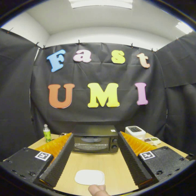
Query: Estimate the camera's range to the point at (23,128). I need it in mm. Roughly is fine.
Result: 674 mm
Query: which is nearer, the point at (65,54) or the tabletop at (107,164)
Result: the tabletop at (107,164)
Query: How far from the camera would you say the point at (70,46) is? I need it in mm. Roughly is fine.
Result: 1067 mm
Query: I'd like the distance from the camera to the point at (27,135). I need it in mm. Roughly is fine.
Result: 703 mm
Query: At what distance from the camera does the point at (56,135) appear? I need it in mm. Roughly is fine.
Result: 796 mm
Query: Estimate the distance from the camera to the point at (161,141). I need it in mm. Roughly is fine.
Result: 544 mm
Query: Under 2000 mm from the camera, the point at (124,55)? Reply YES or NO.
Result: YES
